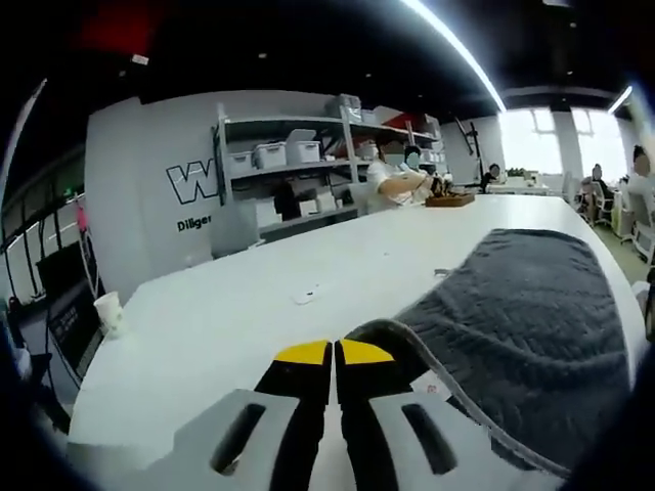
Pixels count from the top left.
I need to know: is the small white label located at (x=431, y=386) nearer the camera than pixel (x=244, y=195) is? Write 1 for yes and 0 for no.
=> 1
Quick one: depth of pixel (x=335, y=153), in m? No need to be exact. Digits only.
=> 2.95
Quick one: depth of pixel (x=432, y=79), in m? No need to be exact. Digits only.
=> 2.70
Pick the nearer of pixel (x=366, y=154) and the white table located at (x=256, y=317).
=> white table located at (x=256, y=317)
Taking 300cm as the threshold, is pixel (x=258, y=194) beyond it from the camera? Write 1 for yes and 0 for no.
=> 0
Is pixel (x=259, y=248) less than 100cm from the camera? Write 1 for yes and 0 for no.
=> 1
